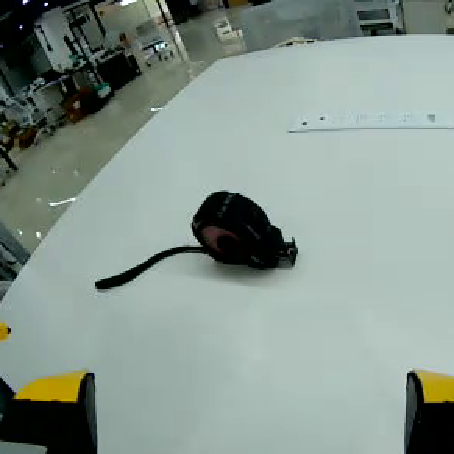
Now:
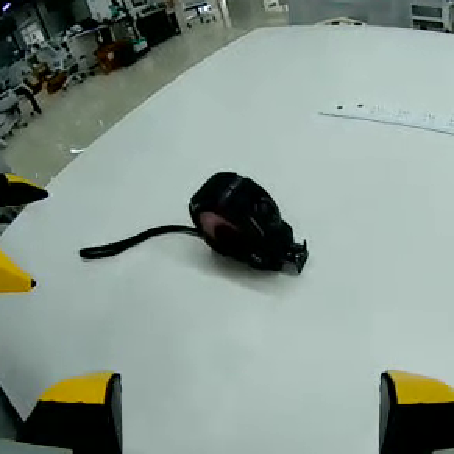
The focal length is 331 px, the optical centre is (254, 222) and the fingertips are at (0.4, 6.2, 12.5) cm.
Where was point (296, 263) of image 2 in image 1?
[288, 257]
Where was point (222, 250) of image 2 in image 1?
[225, 259]
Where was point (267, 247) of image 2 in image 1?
[263, 249]
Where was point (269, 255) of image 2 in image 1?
[265, 256]
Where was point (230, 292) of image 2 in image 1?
[236, 295]
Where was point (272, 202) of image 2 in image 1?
[260, 210]
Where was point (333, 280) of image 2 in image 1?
[325, 272]
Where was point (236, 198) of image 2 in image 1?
[231, 211]
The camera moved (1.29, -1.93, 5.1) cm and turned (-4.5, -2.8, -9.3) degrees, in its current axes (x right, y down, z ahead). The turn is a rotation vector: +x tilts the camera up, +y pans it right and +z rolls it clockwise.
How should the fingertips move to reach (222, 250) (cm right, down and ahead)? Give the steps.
In image 1: (225, 259)
Lens distortion: small
Corrected for the turn = (225, 259) rotated by (4.5, 2.8, 9.3) degrees = (238, 229)
Parallax in y = 229 − 250 = -21 px
Pixels from centre = 229 − 222 = 7 px
Depth = (focal length × move down − pixels from centre × move ahead) / parallax = (331 × (-1.93) − 7 × 5.1) / (-21) = (-638.83 − 35.7) / (-21) = -674.53 / (-21) = 32.1 cm
Right of the camera = (x − centre x) × depth / focal length = (222 − 254) × 32.1 / 331 = -3.1 cm
Down from the camera = (y − centre y) × depth / focal length = (250 − 222) × 32.1 / 331 = 2.7 cm
From the fingertips = (right, down, depth) − fingertips = (-3.1, 2.7, 32.1) − (0.4, 6.2, 12.5) = (-3.5, -3.5, 19.6) cm
Between the fingers? no
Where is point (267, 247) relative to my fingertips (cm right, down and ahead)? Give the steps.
In image 1: (263, 249)
Lens distortion: small
Corrected for the turn = (263, 249) rotated by (4.5, 2.8, 9.3) degrees = (277, 225)
Parallax in y = 225 − 247 = -22 px
Pixels from centre = 225 − 222 = 3 px
Depth = (focal length × move down − pixels from centre × move ahead) / parallax = (331 × (-1.93) − 3 × 5.1) / (-22) = (-638.83 − 15.3) / (-22) = -654.13 / (-22) = 29.7 cm
Right of the camera = (x − centre x) × depth / focal length = (267 − 254) × 29.7 / 331 = 1.2 cm
Down from the camera = (y − centre y) × depth / focal length = (247 − 222) × 29.7 / 331 = 2.2 cm
From the fingertips = (right, down, depth) − fingertips = (1.2, 2.2, 29.7) − (0.4, 6.2, 12.5) = (0.8, -4.0, 17.2) cm
Between the fingers? no
